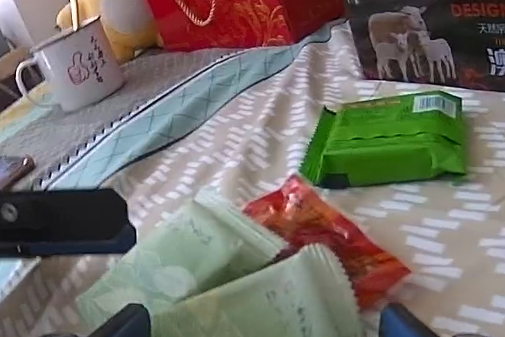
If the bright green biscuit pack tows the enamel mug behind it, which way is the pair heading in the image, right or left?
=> Right
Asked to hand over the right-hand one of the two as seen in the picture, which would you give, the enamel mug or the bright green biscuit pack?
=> The bright green biscuit pack
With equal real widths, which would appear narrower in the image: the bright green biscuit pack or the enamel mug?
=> The enamel mug
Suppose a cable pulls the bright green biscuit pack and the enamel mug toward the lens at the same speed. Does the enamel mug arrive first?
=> No
